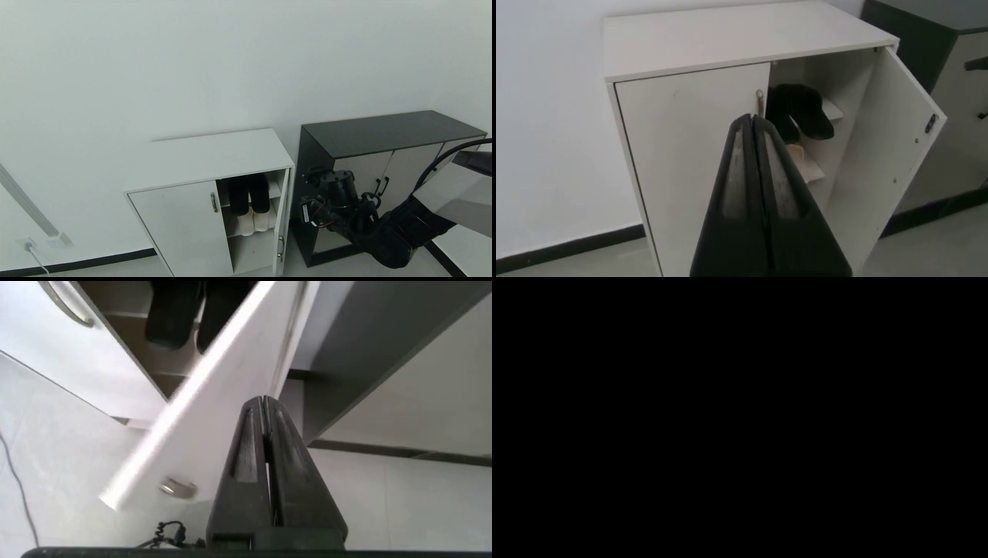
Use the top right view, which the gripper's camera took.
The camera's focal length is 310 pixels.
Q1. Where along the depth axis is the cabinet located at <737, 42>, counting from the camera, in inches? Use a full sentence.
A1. From the viewpoint of this photo, the cabinet located at <737, 42> is 20.4 in away.

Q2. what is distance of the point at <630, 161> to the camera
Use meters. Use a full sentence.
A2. The point at <630, 161> is at a depth of 0.491 m.

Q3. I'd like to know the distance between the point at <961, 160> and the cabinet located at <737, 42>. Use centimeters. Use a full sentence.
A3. Between the point at <961, 160> and the cabinet located at <737, 42>, the distance is 90.7 cm.

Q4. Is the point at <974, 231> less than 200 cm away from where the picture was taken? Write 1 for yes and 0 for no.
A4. 1

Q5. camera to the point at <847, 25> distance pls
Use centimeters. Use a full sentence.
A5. The point at <847, 25> is at a depth of 61.4 cm.

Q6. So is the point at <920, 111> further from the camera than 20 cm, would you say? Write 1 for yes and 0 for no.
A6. 1

